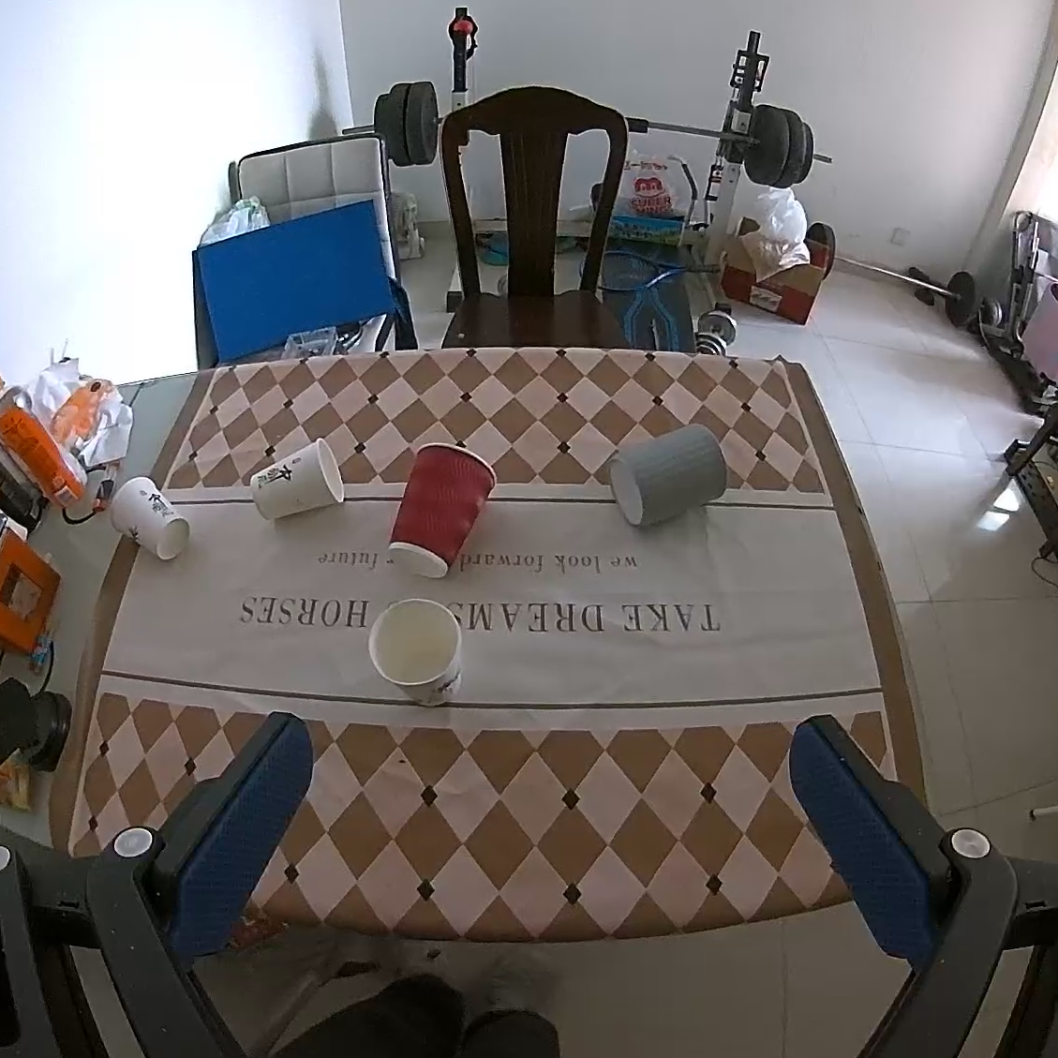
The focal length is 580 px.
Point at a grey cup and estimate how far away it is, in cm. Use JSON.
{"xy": [665, 477], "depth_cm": 55.6}
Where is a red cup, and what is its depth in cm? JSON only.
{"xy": [447, 489], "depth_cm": 54.2}
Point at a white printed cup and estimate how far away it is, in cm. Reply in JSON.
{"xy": [140, 511], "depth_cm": 53.4}
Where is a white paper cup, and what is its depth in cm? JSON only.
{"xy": [415, 637], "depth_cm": 45.4}
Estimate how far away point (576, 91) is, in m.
1.674
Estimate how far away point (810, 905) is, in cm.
40.6
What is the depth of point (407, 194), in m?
2.046
